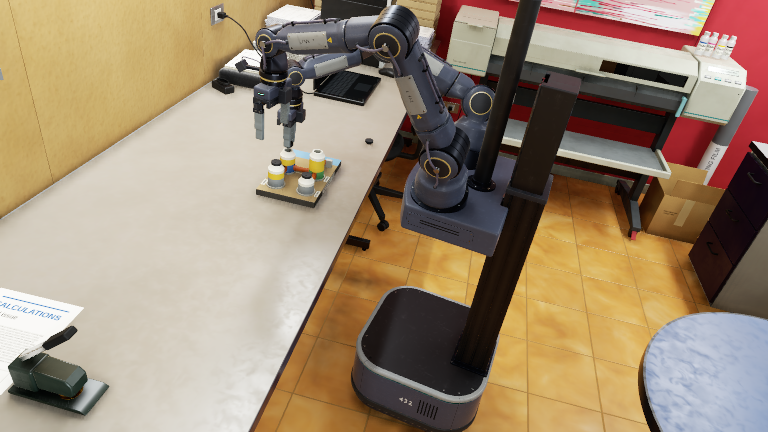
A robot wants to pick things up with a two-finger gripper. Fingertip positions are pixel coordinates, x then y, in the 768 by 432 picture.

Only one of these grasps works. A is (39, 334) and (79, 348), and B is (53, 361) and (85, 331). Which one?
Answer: A

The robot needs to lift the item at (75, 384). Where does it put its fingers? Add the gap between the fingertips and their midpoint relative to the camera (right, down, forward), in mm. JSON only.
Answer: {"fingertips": [[30, 336], [85, 338]], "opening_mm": 90, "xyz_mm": [-573, 214, 936]}

